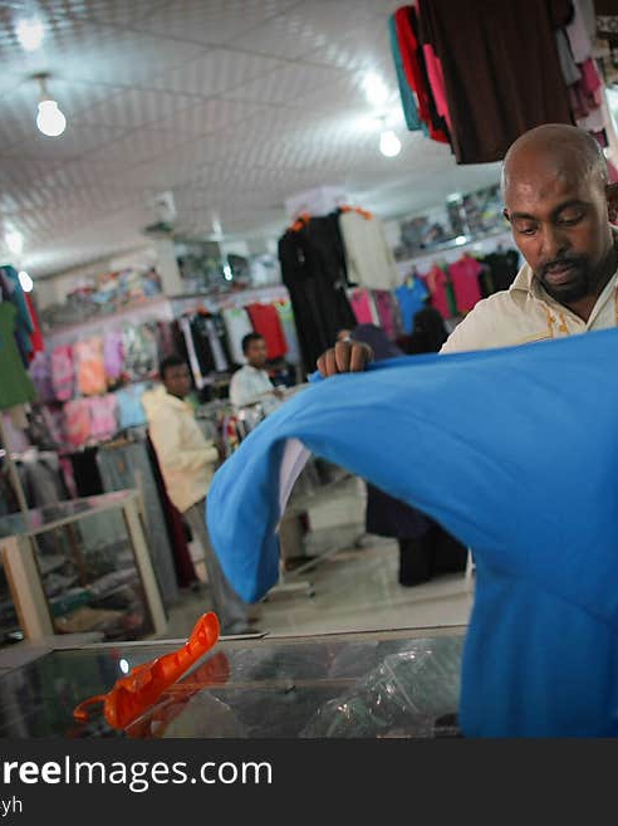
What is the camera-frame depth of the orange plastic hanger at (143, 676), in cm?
157.1
